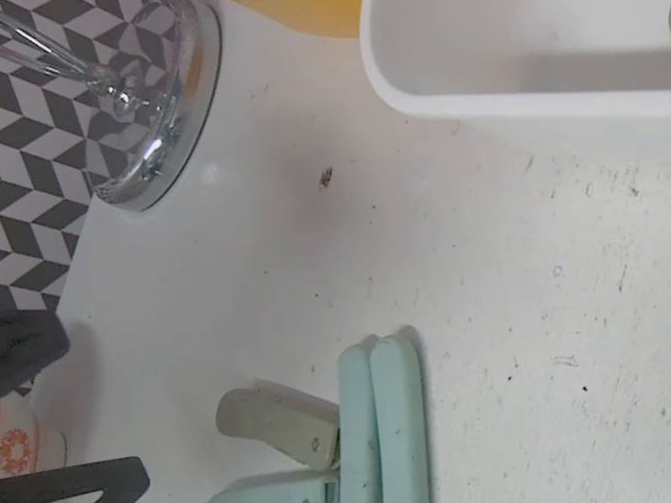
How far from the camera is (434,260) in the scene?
0.936 ft

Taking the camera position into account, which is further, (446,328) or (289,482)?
(289,482)

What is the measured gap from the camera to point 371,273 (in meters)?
0.318

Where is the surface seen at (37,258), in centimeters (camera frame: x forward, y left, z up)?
(69.5, 22.6, -0.8)

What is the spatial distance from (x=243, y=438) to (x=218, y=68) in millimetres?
242

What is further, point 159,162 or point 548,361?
point 159,162

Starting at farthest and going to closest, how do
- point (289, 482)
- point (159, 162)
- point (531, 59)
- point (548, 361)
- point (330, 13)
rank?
1. point (159, 162)
2. point (330, 13)
3. point (289, 482)
4. point (531, 59)
5. point (548, 361)

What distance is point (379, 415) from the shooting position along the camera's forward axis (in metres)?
0.280

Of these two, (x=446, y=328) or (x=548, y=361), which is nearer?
(x=548, y=361)

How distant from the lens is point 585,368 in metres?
0.211

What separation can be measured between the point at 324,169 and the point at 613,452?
0.722 ft

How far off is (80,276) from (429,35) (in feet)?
1.336

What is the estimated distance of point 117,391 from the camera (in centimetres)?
50.1

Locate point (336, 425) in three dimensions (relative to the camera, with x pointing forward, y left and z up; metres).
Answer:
(0.305, -0.003, -0.070)

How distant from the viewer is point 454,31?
0.861 ft

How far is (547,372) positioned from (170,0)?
41.8cm

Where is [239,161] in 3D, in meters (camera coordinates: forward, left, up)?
(0.451, 0.049, 0.049)

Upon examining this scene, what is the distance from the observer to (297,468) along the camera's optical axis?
1.066 feet

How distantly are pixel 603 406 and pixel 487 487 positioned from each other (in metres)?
0.054

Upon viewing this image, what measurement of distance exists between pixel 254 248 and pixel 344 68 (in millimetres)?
104

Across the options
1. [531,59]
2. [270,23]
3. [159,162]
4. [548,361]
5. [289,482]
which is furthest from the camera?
[159,162]

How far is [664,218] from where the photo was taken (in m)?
0.200

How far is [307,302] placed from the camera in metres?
0.354
